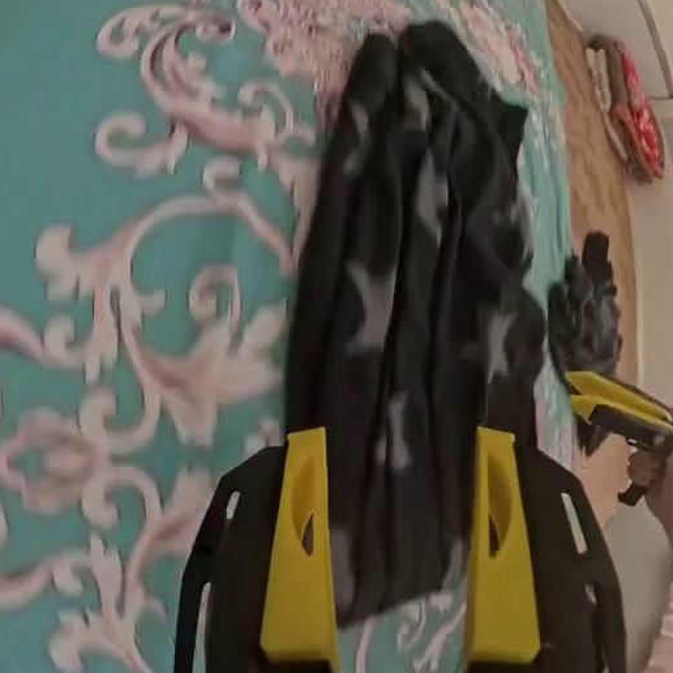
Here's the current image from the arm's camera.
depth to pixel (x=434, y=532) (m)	0.19
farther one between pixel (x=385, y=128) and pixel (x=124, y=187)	pixel (x=385, y=128)
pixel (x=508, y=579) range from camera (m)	0.06
